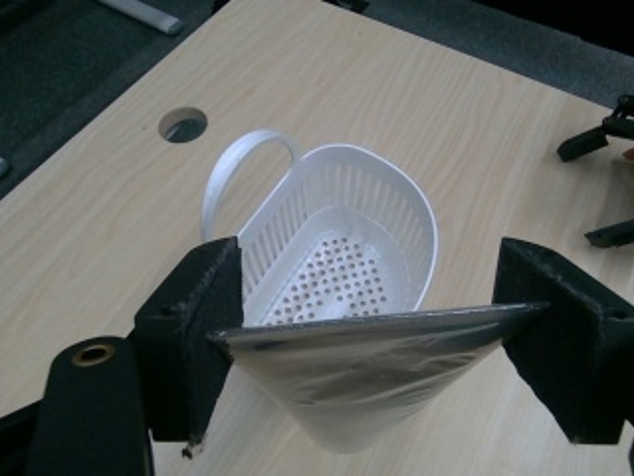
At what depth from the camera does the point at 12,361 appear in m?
0.33

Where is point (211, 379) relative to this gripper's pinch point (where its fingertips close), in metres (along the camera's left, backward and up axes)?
(0.033, 0.032, -0.019)

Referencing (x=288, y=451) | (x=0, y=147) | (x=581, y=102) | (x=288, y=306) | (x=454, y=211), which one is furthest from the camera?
(x=0, y=147)

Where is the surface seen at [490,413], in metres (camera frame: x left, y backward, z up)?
(-0.126, -0.306, -0.127)

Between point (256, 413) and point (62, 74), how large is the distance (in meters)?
1.50

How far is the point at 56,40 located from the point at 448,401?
1.73 metres

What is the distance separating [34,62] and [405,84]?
1.47 metres

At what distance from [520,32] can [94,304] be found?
5.196ft

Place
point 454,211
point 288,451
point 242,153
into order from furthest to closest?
point 454,211
point 288,451
point 242,153

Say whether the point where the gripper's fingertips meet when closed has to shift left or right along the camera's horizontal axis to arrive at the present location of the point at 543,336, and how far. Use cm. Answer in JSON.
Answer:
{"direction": "right", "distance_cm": 3.1}

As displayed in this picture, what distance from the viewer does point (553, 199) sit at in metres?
0.39

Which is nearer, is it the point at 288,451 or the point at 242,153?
the point at 242,153

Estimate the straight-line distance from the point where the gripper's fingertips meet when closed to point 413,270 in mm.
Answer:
202

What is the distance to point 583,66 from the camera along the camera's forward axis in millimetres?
1356

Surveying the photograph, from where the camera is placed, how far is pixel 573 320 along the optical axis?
73 millimetres

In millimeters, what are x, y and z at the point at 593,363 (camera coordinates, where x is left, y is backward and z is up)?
(-45, -67, -20)

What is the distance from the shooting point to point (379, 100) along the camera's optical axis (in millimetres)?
454

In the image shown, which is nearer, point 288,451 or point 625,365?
point 625,365

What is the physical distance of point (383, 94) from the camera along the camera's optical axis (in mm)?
458

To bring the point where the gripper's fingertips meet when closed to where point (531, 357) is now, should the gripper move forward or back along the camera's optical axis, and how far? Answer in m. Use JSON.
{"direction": "back", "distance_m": 0.028}

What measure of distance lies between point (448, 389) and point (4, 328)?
0.35 metres

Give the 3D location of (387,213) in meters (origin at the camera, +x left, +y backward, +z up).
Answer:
(-0.053, -0.324, 0.019)

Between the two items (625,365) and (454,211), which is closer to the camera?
(625,365)

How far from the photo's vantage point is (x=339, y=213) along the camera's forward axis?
35.9 centimetres

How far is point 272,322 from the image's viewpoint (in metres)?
0.34

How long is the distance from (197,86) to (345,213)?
23.7 centimetres

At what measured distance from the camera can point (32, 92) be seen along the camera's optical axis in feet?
4.52
